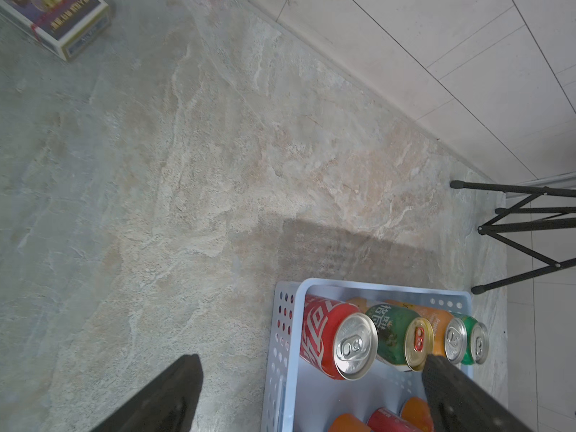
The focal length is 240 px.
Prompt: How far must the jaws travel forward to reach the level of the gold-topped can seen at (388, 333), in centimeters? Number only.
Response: 12.2

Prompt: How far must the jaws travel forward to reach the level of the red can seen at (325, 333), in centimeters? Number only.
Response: 8.5

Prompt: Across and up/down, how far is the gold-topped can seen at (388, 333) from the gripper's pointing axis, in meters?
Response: right: 0.082, down: 0.128

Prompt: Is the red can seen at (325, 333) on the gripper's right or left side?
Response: right

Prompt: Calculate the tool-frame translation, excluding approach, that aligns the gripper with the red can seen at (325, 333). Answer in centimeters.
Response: right: 1.1, down: 8.3

